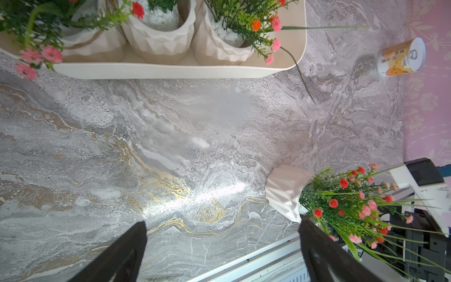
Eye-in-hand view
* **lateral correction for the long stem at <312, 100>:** Right by 20.2cm
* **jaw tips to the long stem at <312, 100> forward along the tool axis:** 29.5cm
